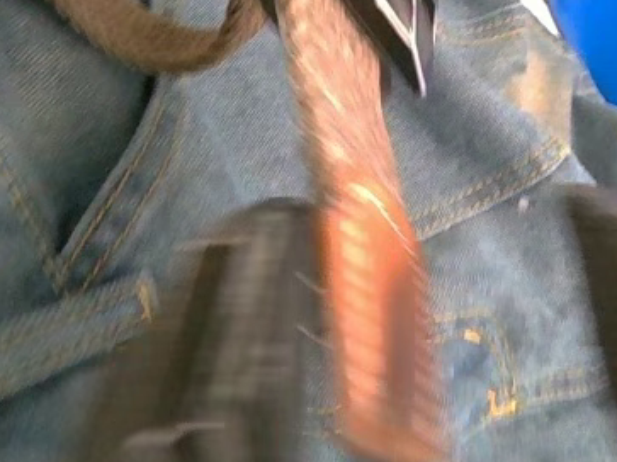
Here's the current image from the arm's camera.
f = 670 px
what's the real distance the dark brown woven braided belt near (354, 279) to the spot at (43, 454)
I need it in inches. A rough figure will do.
4
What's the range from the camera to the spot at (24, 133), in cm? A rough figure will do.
17
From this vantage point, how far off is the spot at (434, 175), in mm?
258
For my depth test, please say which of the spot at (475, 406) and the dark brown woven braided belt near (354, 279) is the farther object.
spot at (475, 406)
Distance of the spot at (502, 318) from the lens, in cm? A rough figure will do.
23
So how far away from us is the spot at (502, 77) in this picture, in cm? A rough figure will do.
29
